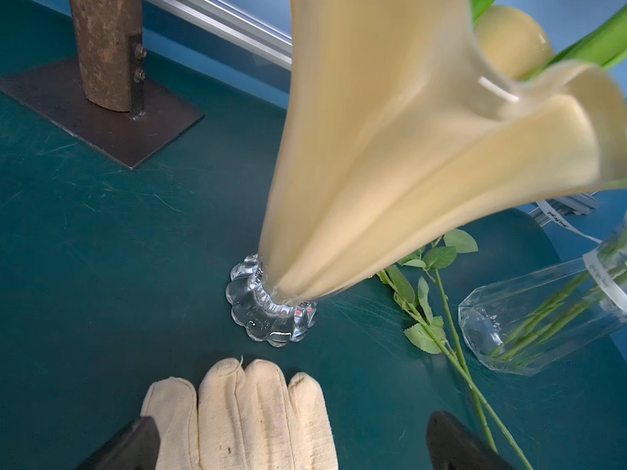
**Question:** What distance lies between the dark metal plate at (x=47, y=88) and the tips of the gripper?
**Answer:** 14.4 inches

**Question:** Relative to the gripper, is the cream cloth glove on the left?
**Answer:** yep

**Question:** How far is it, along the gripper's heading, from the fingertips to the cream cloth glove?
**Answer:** 2.2 inches

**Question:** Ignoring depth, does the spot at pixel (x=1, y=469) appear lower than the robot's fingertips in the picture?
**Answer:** yep

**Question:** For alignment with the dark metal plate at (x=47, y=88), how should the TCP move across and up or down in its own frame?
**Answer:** left by 9.6 inches and up by 4.1 inches

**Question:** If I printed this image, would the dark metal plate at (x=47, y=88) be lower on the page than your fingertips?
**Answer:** nope

